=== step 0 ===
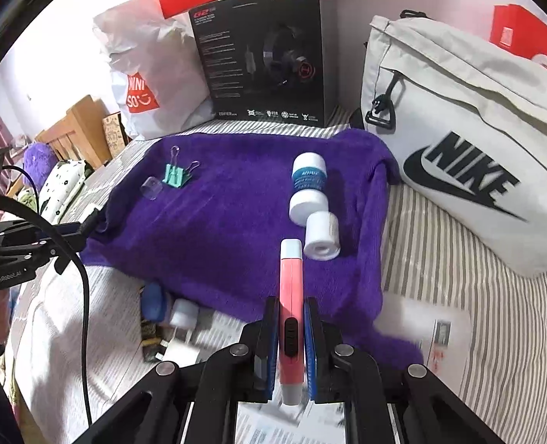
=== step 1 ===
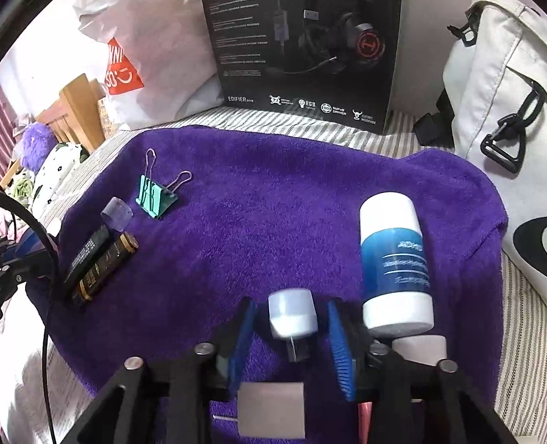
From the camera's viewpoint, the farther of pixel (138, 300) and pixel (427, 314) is pixel (138, 300).
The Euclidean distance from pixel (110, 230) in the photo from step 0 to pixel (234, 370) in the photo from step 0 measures 286 mm.
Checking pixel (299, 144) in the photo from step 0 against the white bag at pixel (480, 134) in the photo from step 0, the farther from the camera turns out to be pixel (299, 144) in the photo from step 0.
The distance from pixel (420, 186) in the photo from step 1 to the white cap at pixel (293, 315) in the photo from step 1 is 116 mm.
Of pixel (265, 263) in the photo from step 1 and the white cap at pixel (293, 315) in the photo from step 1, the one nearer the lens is the white cap at pixel (293, 315) in the photo from step 1.
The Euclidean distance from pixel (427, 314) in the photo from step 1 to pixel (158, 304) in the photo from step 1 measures 155 mm.
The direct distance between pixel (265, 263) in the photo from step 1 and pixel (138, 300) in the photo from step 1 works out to 94 mm.
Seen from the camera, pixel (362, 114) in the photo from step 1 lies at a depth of 219 mm.
